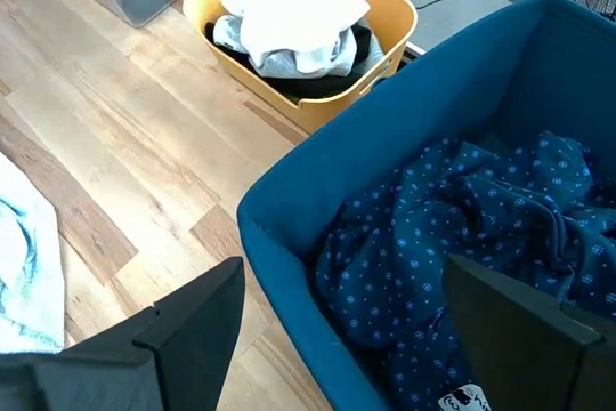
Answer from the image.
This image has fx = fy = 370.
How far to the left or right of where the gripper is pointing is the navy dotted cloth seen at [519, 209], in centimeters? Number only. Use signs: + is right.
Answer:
10.4
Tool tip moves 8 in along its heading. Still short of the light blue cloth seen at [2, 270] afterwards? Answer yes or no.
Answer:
no
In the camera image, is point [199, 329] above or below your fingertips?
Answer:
below
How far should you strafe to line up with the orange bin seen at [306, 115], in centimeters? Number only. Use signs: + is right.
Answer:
-2.0
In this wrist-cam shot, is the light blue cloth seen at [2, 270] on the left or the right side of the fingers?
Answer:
left
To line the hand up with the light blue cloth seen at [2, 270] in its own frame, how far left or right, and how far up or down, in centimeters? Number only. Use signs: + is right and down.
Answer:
(-25.9, 9.2)
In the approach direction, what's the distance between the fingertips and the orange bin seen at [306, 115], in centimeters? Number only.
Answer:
25.4
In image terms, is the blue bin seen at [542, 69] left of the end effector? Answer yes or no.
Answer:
no
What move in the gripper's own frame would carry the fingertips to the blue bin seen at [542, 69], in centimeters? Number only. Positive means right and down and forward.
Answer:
(16.6, -5.6, 21.1)
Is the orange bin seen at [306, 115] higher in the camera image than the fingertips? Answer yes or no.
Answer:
yes
